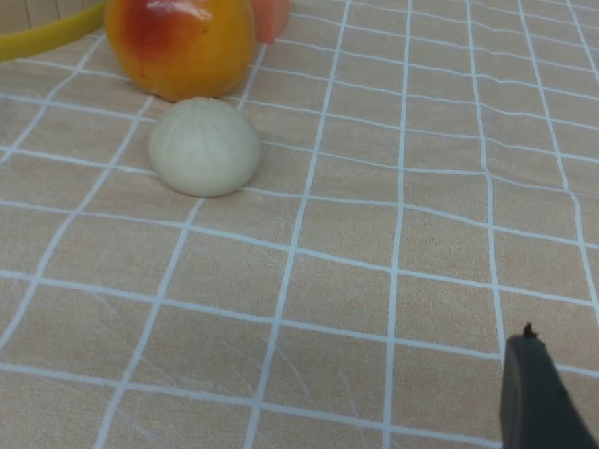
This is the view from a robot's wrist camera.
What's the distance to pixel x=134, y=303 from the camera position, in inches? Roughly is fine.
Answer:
10 inches.
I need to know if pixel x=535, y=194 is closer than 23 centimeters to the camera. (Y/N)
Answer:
N.
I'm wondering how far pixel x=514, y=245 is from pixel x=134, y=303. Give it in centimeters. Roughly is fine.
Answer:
18 centimeters.
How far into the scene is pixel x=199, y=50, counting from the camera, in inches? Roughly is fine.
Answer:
13 inches.
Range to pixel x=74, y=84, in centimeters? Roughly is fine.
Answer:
36 centimeters.
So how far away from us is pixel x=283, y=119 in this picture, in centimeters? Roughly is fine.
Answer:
36 centimeters.
